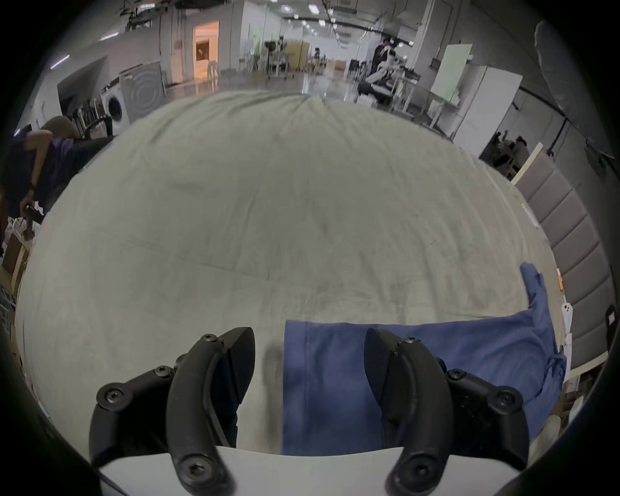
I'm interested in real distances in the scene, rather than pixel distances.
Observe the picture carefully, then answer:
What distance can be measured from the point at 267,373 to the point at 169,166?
0.313 m

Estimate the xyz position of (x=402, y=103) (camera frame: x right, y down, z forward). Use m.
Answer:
(1.943, -3.051, 2.741)

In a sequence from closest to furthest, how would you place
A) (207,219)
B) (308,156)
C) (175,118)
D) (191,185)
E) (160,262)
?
(160,262), (207,219), (191,185), (308,156), (175,118)

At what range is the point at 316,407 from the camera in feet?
0.324

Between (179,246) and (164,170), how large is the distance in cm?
16.5

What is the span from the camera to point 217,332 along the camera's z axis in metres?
0.119

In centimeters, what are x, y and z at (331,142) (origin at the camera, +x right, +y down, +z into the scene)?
(3.9, -19.5, 30.0)

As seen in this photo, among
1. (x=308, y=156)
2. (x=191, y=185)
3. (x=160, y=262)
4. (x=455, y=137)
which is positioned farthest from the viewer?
(x=455, y=137)

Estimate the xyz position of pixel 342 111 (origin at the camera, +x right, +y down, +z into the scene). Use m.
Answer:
(0.096, -0.410, 0.444)

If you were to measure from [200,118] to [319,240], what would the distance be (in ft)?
1.502

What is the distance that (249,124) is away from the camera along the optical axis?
0.313 m

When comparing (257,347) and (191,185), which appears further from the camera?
(191,185)

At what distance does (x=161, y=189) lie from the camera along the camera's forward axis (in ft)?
0.620

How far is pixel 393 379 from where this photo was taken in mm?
65

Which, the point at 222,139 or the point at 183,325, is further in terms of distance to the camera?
the point at 222,139

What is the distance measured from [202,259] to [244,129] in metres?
0.289

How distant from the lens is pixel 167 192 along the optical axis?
186 millimetres

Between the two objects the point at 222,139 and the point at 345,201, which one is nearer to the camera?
the point at 345,201

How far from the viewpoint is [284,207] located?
7.68 inches

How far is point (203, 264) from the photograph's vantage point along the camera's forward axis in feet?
0.479

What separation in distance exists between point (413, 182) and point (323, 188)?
0.172 meters

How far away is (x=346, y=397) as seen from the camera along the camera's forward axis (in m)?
0.101

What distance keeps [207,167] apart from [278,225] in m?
0.154
